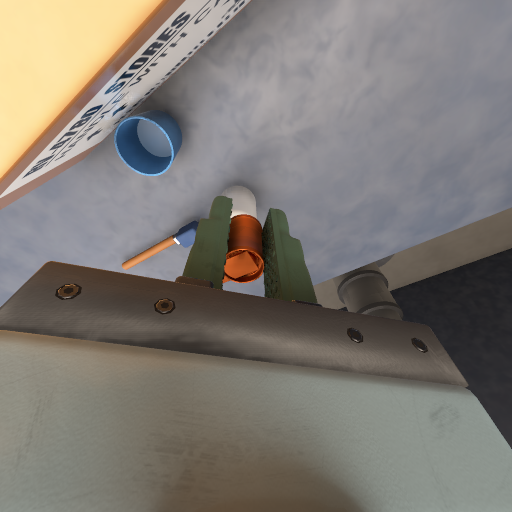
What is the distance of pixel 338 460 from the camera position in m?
0.043

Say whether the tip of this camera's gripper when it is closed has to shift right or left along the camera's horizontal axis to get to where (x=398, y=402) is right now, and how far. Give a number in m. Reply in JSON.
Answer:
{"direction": "right", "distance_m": 0.037}

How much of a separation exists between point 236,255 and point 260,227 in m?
0.033

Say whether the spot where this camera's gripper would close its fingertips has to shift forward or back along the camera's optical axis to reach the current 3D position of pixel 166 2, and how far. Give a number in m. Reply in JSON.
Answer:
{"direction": "back", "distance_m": 0.049}

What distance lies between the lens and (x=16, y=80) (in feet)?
0.366

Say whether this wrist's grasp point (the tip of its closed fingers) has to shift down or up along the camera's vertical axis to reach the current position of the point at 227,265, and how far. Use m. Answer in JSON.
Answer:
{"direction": "down", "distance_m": 0.029}

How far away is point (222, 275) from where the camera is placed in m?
0.091

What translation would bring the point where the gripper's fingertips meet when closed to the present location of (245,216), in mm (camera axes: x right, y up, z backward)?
(-1, 0, 4)

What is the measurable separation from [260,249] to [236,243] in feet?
0.045

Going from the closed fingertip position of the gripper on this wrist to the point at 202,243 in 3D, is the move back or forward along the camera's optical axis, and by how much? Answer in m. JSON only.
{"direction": "back", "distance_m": 0.049}

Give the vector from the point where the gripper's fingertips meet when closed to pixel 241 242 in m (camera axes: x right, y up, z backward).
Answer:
(-0.002, -0.017, 0.024)

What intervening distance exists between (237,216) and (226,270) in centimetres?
3.6

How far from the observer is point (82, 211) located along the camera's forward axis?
37.3cm

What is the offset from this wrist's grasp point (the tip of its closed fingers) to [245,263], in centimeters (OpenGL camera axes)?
(0.0, -2.8, 2.2)

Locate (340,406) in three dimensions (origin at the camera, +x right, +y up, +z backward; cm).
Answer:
(1.7, -3.1, -5.0)

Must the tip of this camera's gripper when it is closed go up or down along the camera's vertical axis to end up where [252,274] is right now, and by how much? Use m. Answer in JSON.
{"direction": "down", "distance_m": 0.034}

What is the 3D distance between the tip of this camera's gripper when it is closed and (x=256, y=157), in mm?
209

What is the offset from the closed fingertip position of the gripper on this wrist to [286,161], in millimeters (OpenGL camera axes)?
(47, 105, -183)

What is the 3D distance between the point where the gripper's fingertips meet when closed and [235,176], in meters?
0.215

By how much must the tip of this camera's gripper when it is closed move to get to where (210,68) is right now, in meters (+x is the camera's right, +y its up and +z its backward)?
(-0.045, 0.182, -0.119)
